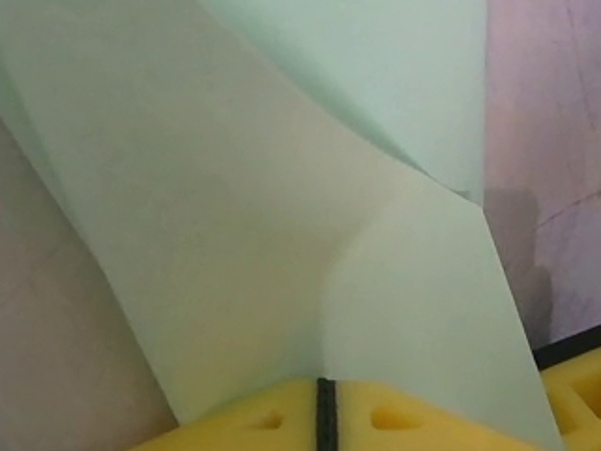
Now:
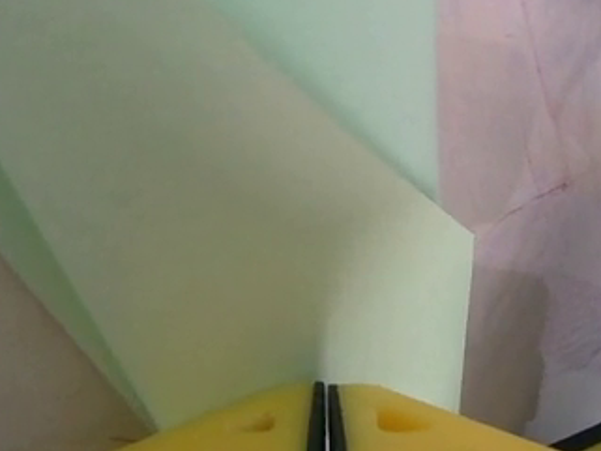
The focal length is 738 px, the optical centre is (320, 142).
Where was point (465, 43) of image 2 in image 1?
[516, 48]
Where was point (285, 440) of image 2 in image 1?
on the gripper
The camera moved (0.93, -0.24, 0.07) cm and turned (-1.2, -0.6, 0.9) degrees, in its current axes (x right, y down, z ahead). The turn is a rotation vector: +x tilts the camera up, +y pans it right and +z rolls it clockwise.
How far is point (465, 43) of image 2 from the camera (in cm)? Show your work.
Same point in image 1: (516, 48)
Lens distortion: small
Corrected for the turn = (516, 48) rotated by (1.2, 0.6, -0.9) degrees = (523, 29)
Shift in x = 523 - 465 = 58 px
Pixels from centre = 523 - 320 = 203 px
Depth = (focal length * move right - pixels from centre * move ahead) / shift = (738 * 0.93 - 203 * 0.07) / 58 = (686.34 - 14.21) / 58 = 672.13 / 58 = 11.6 cm
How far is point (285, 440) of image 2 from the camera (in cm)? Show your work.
Same point in image 1: it moves with the camera, so can't triangulate
Depth by eye: about 7.3 cm
